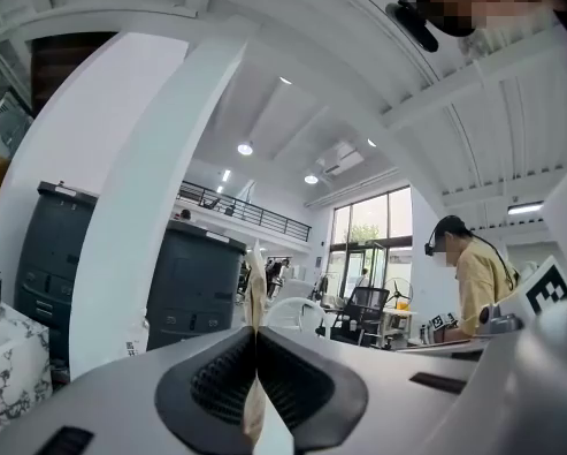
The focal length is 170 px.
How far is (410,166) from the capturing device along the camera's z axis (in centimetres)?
180.9

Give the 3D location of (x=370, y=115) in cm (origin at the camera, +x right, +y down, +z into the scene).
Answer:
(80.9, -100.7, 140.1)

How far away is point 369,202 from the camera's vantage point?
625.3 cm

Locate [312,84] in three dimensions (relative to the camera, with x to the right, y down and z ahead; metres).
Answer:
(0.265, -1.151, 1.219)

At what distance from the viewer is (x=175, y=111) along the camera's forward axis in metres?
0.512

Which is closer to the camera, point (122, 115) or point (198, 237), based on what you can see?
point (198, 237)

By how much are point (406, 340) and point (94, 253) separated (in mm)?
5252

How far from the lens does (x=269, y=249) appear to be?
268.30 inches

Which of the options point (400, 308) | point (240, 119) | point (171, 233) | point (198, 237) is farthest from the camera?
point (240, 119)

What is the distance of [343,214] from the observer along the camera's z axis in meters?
7.049

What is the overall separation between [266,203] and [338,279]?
153.97 inches

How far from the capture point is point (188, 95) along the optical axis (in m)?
0.547

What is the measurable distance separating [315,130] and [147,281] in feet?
18.301

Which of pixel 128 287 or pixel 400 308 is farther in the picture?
pixel 400 308

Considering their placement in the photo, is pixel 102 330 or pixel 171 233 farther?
pixel 171 233

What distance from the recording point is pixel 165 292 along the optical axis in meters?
0.634

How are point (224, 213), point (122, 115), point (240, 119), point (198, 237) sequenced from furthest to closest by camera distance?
point (224, 213) > point (240, 119) > point (122, 115) > point (198, 237)

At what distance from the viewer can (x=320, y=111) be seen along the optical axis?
13.698 ft

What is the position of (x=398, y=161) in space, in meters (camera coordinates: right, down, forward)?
(1.303, -0.744, 1.790)

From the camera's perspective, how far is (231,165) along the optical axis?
19.257 ft

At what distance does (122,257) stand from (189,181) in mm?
6199

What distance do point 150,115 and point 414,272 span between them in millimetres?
5534

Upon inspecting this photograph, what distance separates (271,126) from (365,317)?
17.406ft
